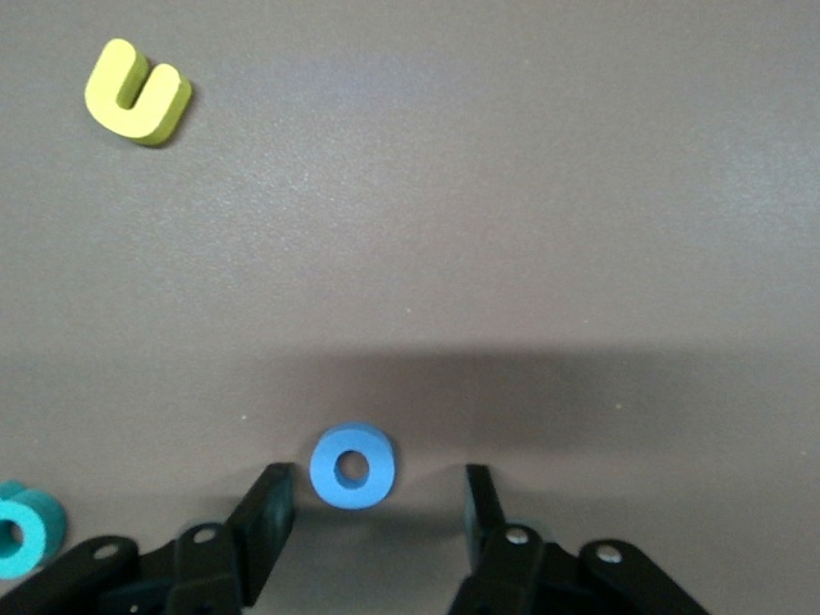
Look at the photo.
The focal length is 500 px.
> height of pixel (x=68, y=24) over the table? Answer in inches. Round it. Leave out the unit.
0
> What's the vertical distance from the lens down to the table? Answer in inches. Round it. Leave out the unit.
6
